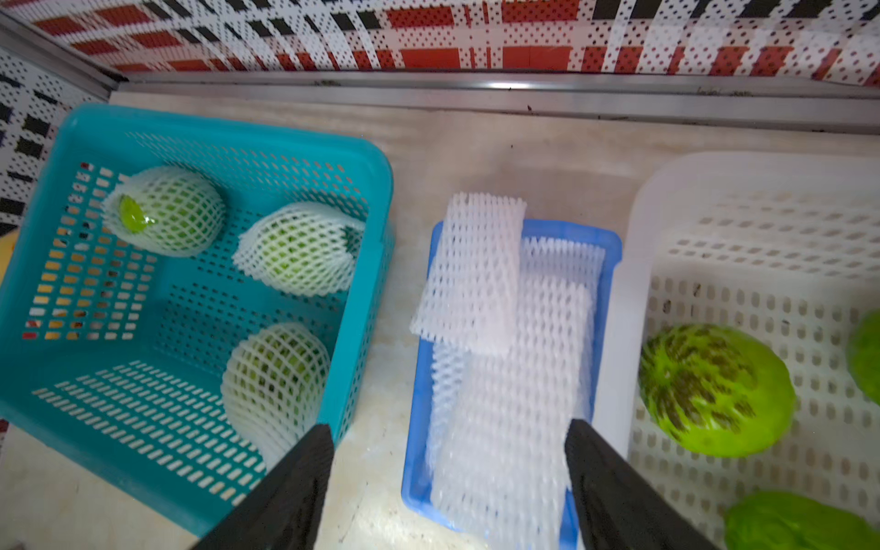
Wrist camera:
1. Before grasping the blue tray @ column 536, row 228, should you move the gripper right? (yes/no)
yes
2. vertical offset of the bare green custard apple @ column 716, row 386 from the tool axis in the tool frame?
4.2 centimetres down
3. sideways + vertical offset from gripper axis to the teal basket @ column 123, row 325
36.3 centimetres left, then 11.9 centimetres down
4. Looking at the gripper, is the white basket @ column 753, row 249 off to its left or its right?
right
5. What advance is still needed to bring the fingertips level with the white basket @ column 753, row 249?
13.5 centimetres
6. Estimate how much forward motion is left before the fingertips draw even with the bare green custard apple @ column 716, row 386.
6.5 centimetres
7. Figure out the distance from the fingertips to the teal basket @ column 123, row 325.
44.0 centimetres
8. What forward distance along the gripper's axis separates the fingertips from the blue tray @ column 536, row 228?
14.9 centimetres
